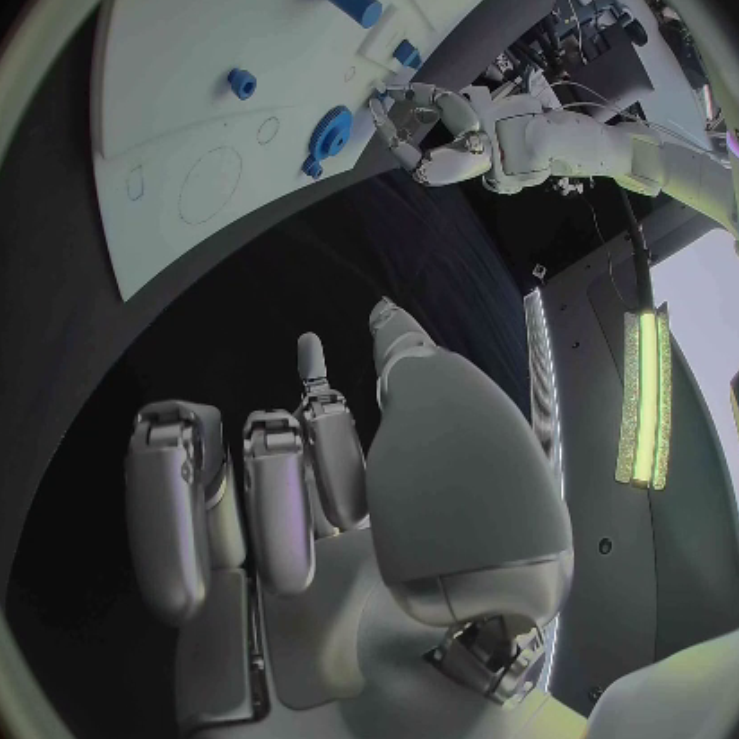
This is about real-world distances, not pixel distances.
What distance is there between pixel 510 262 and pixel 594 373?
4.292 feet

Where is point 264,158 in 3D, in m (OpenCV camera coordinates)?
(-0.100, -0.161, 0.188)

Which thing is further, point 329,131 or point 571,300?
point 571,300

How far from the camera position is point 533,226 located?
2.058 meters

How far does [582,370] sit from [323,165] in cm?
204.6

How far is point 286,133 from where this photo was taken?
18.3 centimetres

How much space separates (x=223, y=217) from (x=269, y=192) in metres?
0.066

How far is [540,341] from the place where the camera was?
1927 mm

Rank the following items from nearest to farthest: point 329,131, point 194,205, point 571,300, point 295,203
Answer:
point 194,205
point 329,131
point 295,203
point 571,300

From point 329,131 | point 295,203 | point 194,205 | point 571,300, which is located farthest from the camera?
point 571,300

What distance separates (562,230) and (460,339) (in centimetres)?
216.0

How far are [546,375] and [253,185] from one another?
217.0cm

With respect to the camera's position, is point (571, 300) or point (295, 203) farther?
point (571, 300)

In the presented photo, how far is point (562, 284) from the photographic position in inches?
81.64

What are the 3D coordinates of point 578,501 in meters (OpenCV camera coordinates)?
(1.202, 0.594, 0.989)

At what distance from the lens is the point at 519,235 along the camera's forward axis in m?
2.118

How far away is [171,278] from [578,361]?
2.263m

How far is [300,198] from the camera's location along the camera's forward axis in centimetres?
35.0

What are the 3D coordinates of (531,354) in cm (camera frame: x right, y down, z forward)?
(149.1, -13.0, 192.9)

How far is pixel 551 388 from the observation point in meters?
1.574

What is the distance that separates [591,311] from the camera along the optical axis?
5.293 ft

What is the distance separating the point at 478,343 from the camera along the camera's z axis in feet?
4.231
